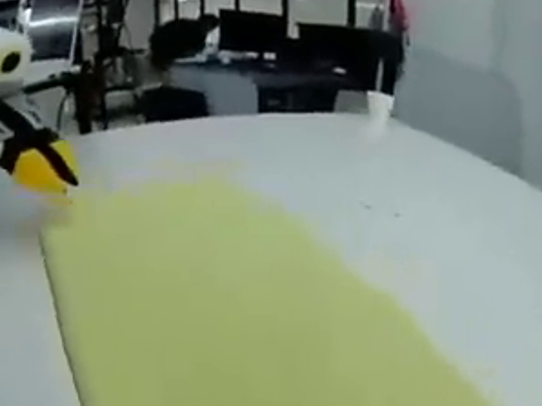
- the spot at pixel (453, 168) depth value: 70.4 cm
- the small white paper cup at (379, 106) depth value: 91.8 cm
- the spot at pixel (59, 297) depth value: 23.9 cm
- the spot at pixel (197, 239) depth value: 32.6 cm
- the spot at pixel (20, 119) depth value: 30.3 cm
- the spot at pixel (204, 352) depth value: 20.8 cm
